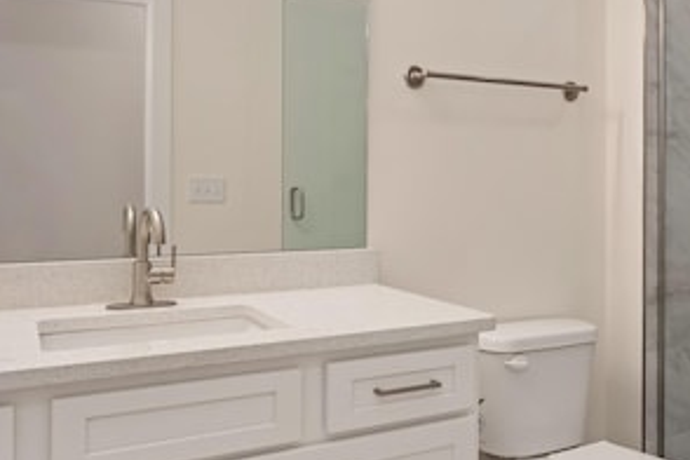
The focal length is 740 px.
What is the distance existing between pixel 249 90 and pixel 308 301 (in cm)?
54

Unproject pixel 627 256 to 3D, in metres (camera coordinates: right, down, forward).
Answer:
(0.90, 0.08, 2.28)

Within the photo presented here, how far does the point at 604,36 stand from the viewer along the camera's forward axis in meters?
2.31

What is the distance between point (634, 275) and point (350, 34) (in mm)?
1156

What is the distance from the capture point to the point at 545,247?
2.27 metres

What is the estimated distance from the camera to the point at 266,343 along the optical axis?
4.25ft

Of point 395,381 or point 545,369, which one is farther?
point 545,369

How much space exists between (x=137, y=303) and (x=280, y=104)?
1.94 feet

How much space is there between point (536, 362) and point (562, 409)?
164 mm

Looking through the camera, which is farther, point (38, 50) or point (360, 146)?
point (360, 146)

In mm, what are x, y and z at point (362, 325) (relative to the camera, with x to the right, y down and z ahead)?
(39, 180, 1441)

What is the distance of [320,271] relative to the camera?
6.31 ft

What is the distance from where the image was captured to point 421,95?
6.70 ft

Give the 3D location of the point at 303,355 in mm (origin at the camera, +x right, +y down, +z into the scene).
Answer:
(-68, 221, 1344)

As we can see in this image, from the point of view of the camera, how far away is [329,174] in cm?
193

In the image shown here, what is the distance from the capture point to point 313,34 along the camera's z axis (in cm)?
189

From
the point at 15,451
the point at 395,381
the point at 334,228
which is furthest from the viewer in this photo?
the point at 334,228

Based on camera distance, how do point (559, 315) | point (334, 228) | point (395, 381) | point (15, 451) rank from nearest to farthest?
point (15, 451) < point (395, 381) < point (334, 228) < point (559, 315)

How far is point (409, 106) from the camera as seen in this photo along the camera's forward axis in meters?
2.03

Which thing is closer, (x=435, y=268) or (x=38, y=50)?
(x=38, y=50)

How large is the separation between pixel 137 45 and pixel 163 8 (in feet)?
0.35

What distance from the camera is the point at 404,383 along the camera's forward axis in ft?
4.74

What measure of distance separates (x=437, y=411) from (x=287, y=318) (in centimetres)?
36
